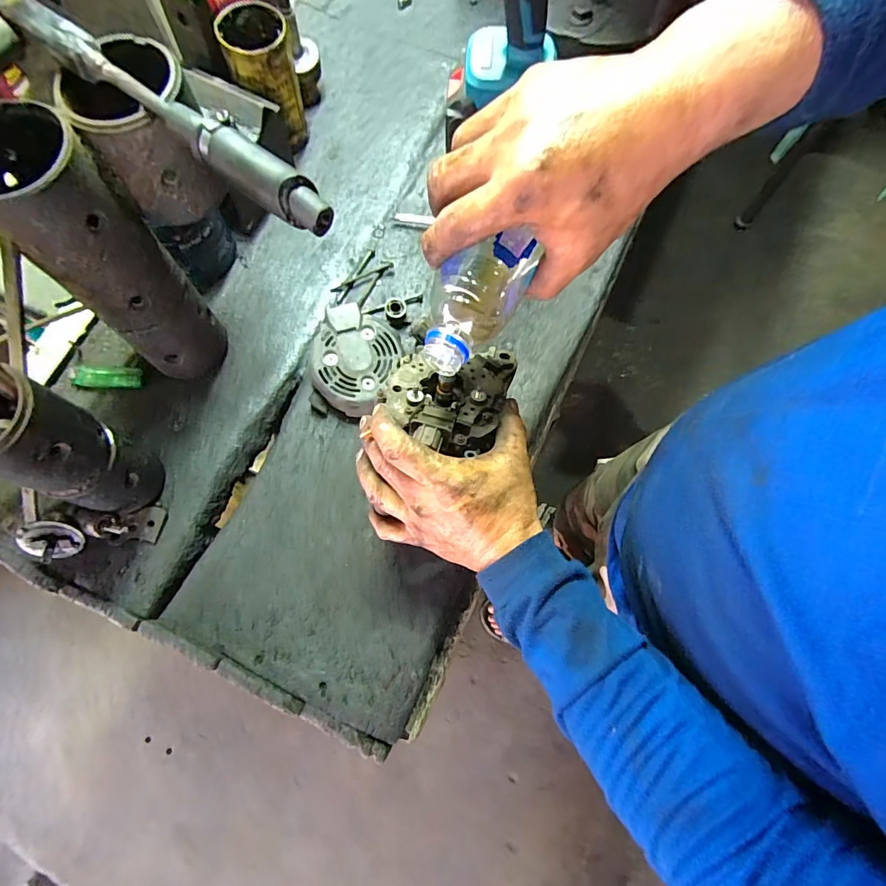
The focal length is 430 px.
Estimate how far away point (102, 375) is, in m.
0.491
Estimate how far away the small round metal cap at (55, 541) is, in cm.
43.6
